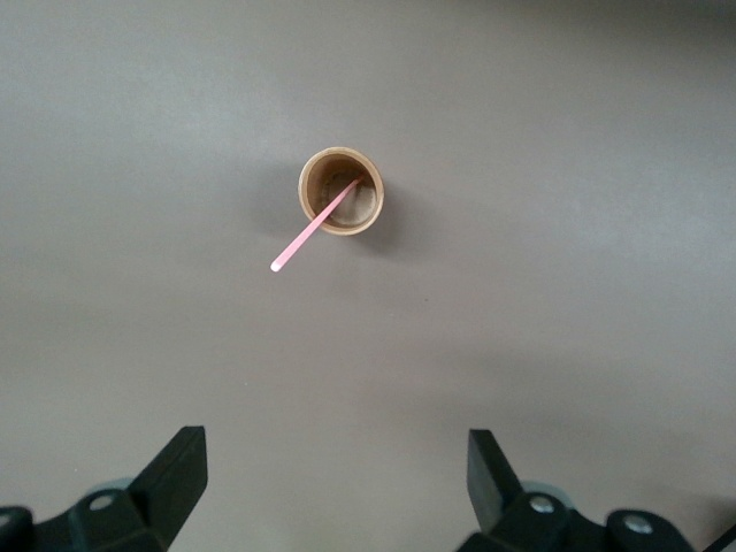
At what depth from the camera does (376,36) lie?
0.521 metres

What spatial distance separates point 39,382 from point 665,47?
889 mm

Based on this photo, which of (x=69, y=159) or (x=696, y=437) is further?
(x=696, y=437)

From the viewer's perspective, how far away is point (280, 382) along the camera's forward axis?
58.1 centimetres

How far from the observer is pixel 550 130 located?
0.533 m

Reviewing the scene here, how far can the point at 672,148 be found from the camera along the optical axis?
1.754 ft

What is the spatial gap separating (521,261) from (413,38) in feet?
0.977

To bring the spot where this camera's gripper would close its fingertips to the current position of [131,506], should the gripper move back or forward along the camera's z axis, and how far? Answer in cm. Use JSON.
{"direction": "back", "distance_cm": 5.1}

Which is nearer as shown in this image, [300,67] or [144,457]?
[300,67]

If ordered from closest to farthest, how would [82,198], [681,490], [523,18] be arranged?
[523,18] < [82,198] < [681,490]

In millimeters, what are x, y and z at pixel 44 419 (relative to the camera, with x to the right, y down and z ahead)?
(-439, 190, 592)

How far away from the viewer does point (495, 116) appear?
532mm

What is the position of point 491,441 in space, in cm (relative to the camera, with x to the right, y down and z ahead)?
(3.7, 5.0, 13.6)

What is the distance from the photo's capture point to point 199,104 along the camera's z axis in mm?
534

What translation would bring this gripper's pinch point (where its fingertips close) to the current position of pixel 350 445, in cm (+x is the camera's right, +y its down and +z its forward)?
(-1.7, 16.4, 42.9)

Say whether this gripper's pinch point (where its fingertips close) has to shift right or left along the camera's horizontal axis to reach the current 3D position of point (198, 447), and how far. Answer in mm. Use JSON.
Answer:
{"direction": "left", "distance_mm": 45}

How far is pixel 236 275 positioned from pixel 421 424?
0.309 meters

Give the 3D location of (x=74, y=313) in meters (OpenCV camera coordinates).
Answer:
(-0.384, 0.046, 0.571)

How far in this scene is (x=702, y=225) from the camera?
54.7 centimetres

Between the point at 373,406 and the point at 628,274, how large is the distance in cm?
36.6

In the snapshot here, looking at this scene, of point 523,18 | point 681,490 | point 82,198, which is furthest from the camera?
point 681,490

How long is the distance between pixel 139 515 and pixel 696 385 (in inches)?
26.58

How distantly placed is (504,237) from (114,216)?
487 mm

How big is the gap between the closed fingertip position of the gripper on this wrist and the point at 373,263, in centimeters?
40.2

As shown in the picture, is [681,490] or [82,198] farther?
[681,490]

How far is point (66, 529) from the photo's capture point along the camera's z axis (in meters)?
0.104

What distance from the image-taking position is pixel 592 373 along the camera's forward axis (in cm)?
57.5
